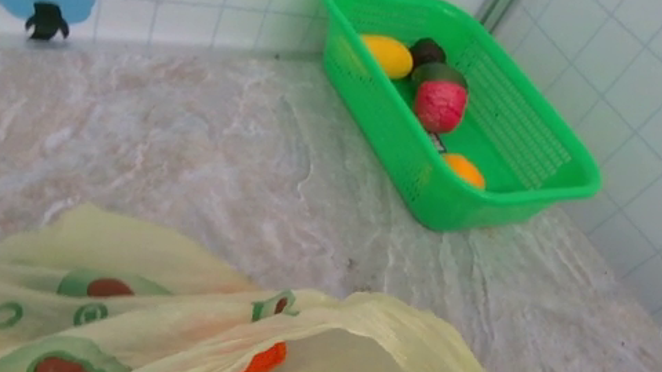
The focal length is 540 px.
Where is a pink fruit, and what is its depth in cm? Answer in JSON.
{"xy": [442, 101], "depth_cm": 67.3}
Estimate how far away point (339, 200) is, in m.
0.576
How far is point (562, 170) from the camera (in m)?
0.680
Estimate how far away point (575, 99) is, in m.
0.799
